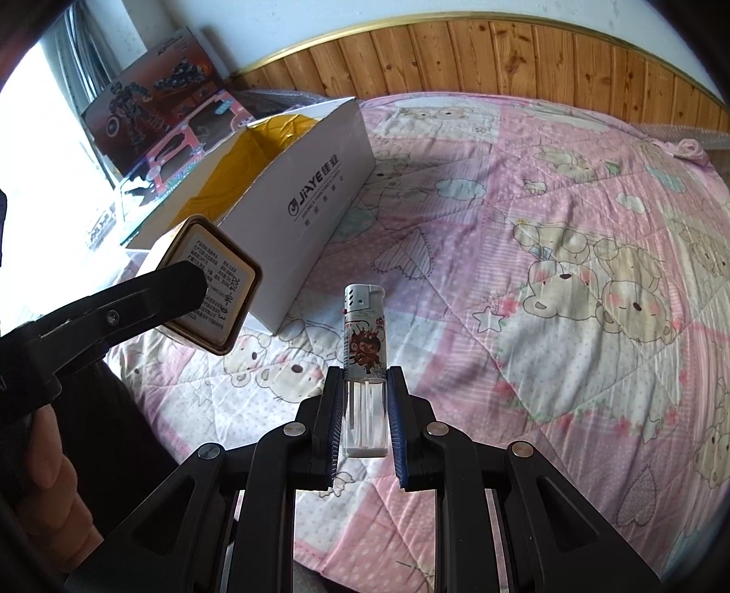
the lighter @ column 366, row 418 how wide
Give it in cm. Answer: approximately 1.8 cm
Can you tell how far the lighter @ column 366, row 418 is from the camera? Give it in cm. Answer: approximately 11.6 cm
